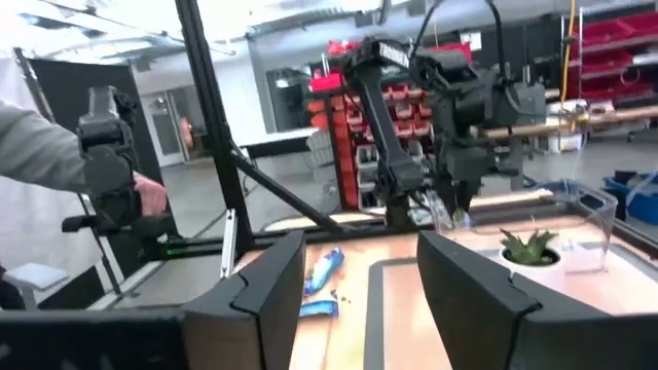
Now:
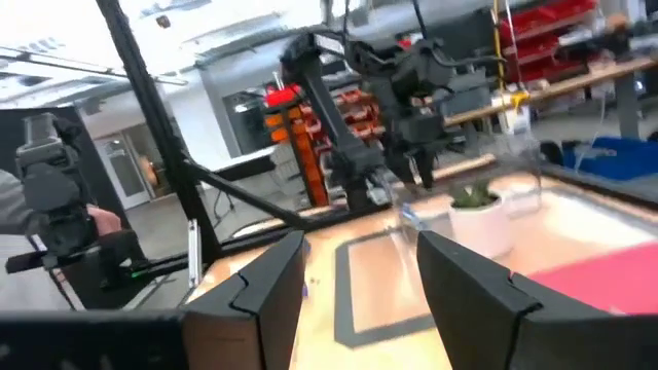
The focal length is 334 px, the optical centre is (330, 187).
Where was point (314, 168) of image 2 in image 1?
[348, 158]
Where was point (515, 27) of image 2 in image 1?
[585, 38]
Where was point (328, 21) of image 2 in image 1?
[384, 8]
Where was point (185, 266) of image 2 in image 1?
[218, 253]
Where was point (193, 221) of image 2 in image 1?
[232, 210]
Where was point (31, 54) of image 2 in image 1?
[96, 10]
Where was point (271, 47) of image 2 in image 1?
[322, 27]
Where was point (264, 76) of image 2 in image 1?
[311, 56]
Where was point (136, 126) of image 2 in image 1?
[181, 88]
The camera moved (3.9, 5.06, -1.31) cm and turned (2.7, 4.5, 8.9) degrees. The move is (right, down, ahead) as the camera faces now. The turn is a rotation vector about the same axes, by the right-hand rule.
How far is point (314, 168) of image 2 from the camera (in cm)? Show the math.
Match in image 1: (348, 158)
Lens distortion: small
Corrected for the turn = (348, 158) rotated by (-2.7, -4.5, -8.9) degrees = (318, 173)
Parallax in y = 173 − 168 = 5 px, too small to triangulate
Estimated depth ≈ 272.7 cm
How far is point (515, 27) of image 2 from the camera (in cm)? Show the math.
Match in image 1: (585, 38)
Lens distortion: small
Corrected for the turn = (585, 38) rotated by (-2.7, -4.5, -8.9) degrees = (519, 31)
Parallax in x = 519 − 515 = 4 px, too small to triangulate
Estimated depth ≈ 409.8 cm
